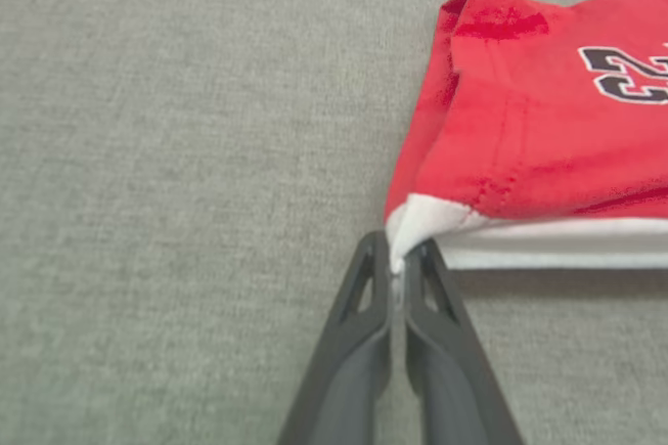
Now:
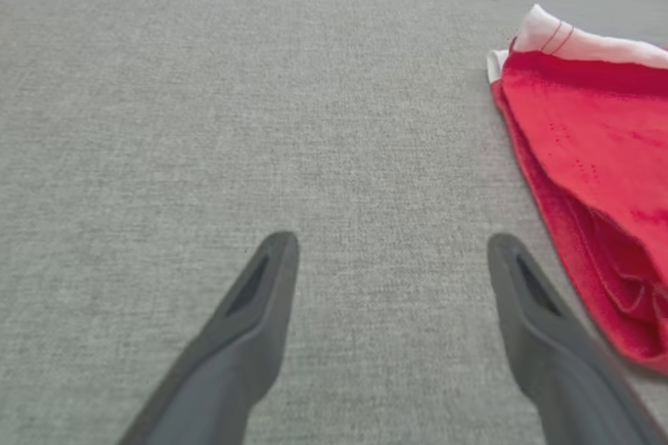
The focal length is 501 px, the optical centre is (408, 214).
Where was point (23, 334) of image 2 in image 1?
[132, 72]
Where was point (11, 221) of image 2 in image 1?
[117, 7]
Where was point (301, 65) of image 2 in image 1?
out of view
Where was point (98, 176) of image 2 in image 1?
out of view
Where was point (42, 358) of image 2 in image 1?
[148, 87]
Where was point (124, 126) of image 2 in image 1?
out of view
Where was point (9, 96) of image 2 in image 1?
out of view
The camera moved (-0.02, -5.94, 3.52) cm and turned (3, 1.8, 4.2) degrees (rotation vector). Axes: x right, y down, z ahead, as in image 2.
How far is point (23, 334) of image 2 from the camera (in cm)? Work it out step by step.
Match in image 1: (132, 72)
Lens distortion: too large to triangulate
Estimated depth ≈ 12.0 cm
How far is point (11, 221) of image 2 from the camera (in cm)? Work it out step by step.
Match in image 1: (117, 7)
Lens distortion: too large to triangulate
Estimated depth ≈ 14.2 cm
